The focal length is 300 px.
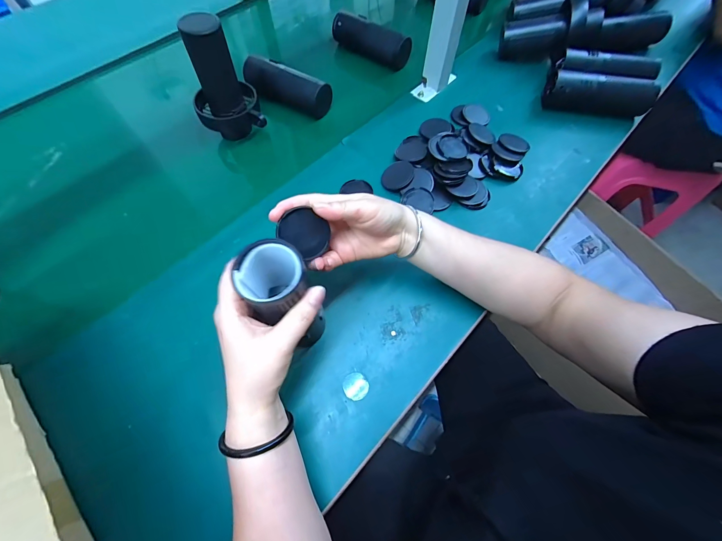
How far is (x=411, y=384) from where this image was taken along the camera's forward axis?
35.3 cm

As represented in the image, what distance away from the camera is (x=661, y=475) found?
0.569 ft

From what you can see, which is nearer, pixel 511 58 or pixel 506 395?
pixel 506 395

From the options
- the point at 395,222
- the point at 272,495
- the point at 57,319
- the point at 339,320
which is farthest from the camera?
the point at 57,319

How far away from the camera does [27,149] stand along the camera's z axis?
0.530 m

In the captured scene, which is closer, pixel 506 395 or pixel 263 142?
pixel 506 395

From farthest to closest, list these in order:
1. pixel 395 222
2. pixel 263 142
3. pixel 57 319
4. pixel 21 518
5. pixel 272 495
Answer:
1. pixel 263 142
2. pixel 57 319
3. pixel 395 222
4. pixel 272 495
5. pixel 21 518

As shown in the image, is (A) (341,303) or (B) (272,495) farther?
(A) (341,303)

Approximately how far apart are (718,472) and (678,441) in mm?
24

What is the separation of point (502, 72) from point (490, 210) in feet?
1.145

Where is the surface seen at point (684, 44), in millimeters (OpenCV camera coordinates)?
(682, -478, 641)

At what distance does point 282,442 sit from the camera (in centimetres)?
25.9

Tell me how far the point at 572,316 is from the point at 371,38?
0.624m

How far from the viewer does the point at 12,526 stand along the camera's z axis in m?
0.163

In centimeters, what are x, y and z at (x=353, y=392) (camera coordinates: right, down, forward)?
(-0.9, 13.9, 34.8)

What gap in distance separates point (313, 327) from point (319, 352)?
0.103 feet

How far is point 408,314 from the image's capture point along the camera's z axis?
38.8 cm

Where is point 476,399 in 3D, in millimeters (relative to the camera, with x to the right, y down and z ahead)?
(186, 207, 487)

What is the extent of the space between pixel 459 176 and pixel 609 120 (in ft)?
1.030

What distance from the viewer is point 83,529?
287mm

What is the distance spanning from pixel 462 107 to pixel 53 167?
699 millimetres

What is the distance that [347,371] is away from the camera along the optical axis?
358 mm

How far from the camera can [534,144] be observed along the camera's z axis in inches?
20.00
